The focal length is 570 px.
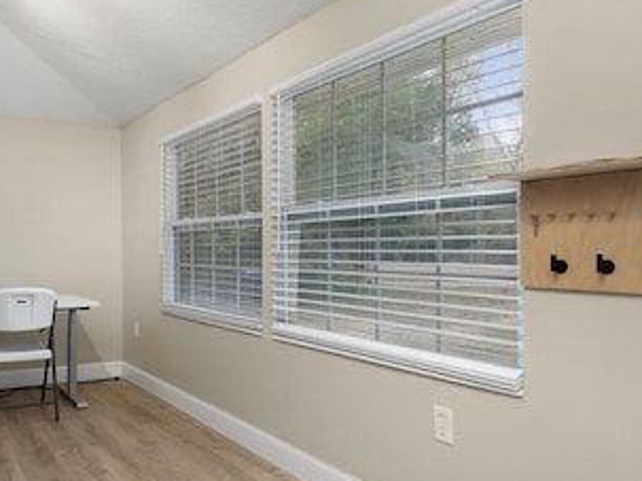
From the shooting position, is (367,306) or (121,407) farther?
(121,407)

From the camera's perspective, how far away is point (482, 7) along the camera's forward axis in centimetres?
208

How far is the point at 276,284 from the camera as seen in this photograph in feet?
9.75

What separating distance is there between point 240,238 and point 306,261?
683 millimetres

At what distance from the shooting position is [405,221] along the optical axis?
236cm

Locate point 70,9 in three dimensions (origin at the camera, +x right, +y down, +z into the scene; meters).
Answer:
(-1.44, -1.34, 3.09)

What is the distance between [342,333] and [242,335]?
2.58 ft

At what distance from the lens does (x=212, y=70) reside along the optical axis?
343cm

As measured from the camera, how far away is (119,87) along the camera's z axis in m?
3.95

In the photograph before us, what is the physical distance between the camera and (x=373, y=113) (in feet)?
8.21

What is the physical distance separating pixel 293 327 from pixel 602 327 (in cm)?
143

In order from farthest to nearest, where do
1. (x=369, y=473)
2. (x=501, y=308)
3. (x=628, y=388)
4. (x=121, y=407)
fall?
(x=121, y=407) > (x=369, y=473) > (x=501, y=308) > (x=628, y=388)

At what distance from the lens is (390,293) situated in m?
2.42

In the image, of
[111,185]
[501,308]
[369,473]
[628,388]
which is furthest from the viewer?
[111,185]

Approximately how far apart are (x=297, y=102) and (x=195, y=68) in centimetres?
89

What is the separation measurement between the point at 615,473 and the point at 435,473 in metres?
0.61

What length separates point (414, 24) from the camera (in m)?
2.25

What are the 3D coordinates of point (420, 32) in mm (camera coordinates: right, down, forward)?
(335, -762, 2257)

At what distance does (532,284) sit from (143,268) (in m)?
3.18

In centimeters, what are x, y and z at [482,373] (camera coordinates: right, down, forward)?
(50, 44, 203)

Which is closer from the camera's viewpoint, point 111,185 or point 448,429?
point 448,429

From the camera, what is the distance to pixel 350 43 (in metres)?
2.52

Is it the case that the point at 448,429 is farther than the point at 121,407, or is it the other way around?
the point at 121,407
